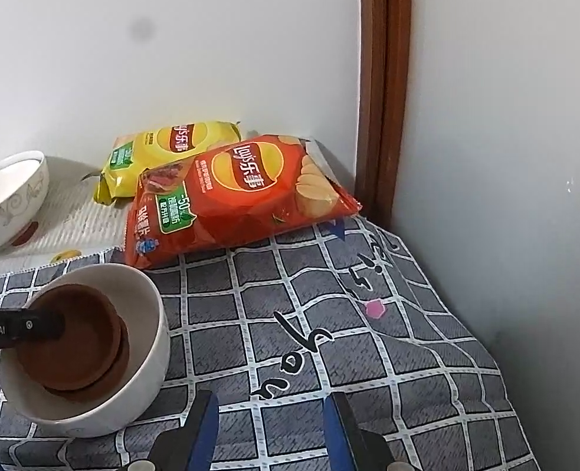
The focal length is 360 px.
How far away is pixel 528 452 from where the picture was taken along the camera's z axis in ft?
0.65

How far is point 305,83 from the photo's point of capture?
0.49m

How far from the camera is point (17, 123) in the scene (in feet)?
1.34

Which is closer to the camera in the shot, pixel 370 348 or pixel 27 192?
pixel 370 348

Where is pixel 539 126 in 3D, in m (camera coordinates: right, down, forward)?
(0.201, -0.100, 0.237)

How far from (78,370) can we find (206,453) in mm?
152

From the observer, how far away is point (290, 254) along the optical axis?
1.057 ft

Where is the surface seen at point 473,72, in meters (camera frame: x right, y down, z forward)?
(0.181, -0.172, 0.307)

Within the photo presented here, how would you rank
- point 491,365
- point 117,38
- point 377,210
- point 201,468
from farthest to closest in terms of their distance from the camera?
point 377,210 → point 117,38 → point 491,365 → point 201,468

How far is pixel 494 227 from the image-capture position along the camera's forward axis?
32.1 cm

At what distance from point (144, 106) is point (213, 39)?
0.13 meters

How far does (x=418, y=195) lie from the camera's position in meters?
0.47

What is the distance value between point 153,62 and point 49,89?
152 mm

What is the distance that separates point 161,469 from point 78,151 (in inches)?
20.47

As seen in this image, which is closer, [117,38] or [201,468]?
[201,468]

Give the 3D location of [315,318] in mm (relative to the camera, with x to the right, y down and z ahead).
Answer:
(18, 58, 249)

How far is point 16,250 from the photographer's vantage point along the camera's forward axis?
0.35 metres

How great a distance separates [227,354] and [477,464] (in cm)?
18.5

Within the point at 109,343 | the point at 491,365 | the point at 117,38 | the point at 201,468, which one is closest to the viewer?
the point at 201,468

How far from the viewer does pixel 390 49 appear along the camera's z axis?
16.91 inches

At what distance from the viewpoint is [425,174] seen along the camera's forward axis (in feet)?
1.47

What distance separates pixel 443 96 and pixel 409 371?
0.31 metres
